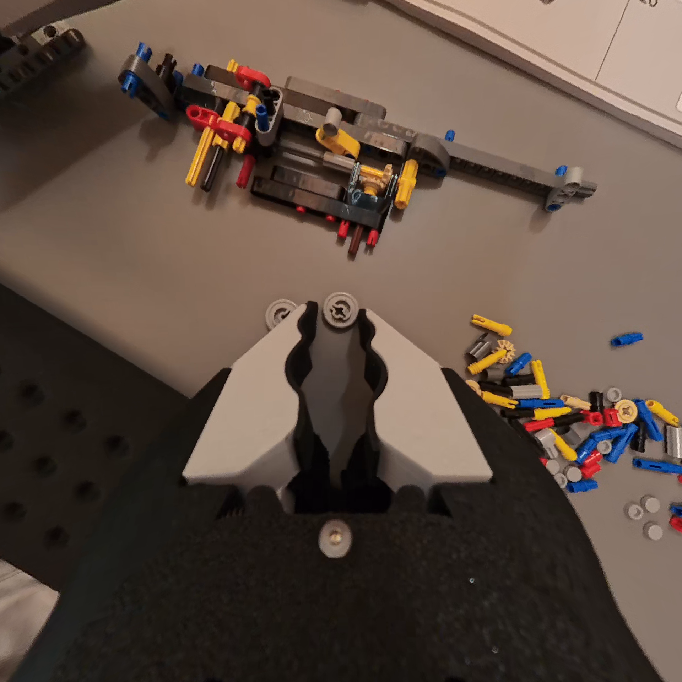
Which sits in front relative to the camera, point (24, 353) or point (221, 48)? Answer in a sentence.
It looks like point (24, 353) is nearer.
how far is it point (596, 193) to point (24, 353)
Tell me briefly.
Approximately 30.0 cm.
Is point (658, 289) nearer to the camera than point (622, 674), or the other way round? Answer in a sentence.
It's point (622, 674).
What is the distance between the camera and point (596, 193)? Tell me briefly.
Estimated at 16.2 cm.
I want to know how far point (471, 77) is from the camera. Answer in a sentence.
It's 16.0 cm away.
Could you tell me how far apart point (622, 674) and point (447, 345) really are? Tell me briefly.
Straight line: 12.7 cm.
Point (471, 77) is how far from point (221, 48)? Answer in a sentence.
I get 13.8 cm.
